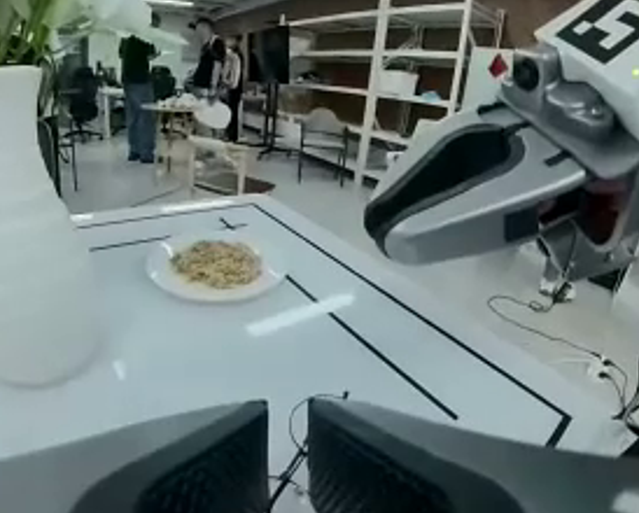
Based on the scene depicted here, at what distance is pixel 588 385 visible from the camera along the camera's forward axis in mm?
1451

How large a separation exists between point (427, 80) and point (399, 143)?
3.213ft

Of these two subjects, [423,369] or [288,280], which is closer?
[423,369]

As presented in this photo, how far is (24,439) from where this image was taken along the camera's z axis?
16.7 cm

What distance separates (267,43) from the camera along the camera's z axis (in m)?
3.82

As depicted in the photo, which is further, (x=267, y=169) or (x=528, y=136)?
(x=267, y=169)

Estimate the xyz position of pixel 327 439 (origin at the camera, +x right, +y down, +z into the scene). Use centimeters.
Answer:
(0.3, 5.2, 9.4)

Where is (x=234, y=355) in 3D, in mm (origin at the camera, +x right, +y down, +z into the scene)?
(-69, 82, 277)

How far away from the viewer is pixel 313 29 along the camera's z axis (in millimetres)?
4383

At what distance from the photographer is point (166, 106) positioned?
9.406 ft

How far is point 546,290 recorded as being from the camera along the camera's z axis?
2120 millimetres

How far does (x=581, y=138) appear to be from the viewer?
0.448ft

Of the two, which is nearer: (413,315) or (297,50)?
(413,315)

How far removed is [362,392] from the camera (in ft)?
0.86

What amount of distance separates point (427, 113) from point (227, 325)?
4.00 meters

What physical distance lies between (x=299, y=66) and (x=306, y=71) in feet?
0.41

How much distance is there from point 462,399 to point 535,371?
0.303 feet

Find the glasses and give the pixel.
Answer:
(292, 511)
